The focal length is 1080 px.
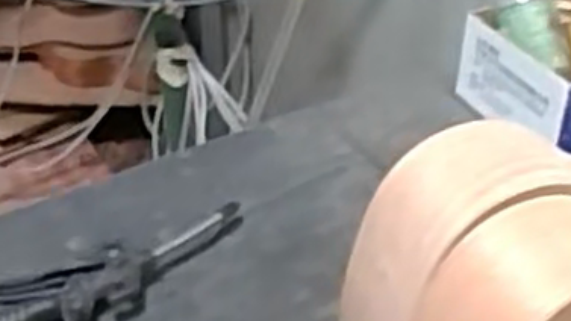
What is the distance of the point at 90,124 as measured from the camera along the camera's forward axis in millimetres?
1938

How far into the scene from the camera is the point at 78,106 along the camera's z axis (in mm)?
1972

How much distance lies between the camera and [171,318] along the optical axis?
2.693ft

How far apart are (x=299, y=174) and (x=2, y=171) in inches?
43.01

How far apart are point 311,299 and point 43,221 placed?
0.248 m

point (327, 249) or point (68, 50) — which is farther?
point (68, 50)

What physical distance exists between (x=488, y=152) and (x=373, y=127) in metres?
0.371

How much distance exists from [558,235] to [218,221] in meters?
0.355

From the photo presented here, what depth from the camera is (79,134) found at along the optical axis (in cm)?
193.8

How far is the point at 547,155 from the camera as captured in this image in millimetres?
642

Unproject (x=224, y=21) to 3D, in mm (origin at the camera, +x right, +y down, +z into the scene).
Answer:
(-106, -243, 1879)

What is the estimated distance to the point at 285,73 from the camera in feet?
5.209

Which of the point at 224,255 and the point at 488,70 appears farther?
the point at 488,70

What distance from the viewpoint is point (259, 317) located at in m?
0.817

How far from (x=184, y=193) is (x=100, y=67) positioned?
1142mm

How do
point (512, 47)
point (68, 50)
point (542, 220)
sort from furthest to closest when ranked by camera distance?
point (68, 50)
point (512, 47)
point (542, 220)

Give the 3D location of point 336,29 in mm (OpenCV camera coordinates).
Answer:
(72, -184, 1507)

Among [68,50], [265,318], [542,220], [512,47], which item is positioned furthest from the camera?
[68,50]

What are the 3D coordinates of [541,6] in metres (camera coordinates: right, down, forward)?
(0.227, -0.136, 0.952)

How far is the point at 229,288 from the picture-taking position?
0.844 meters

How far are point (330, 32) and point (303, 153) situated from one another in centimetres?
57.1

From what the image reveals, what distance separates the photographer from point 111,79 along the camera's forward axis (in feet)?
6.693

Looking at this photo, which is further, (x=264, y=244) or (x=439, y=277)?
(x=264, y=244)
